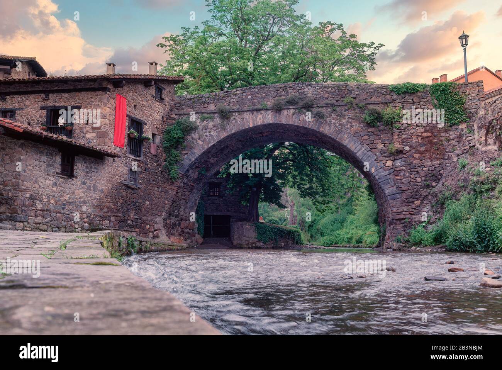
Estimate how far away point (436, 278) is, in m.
4.68
